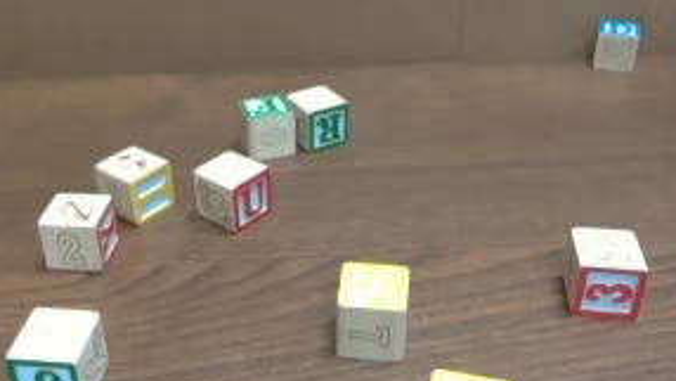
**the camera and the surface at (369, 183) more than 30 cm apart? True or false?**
true

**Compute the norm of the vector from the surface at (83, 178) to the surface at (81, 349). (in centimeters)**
My estimate is 19.3 cm.

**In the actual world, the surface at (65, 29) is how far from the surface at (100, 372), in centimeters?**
I'd say 37.5 cm.

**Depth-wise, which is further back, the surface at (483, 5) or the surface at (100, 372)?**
That would be the surface at (483, 5).

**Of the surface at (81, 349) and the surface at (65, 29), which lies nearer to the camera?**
That would be the surface at (81, 349).

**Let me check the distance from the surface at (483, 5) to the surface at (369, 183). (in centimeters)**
Close to 22.6 cm.

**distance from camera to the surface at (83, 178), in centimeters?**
47.3 cm or so.

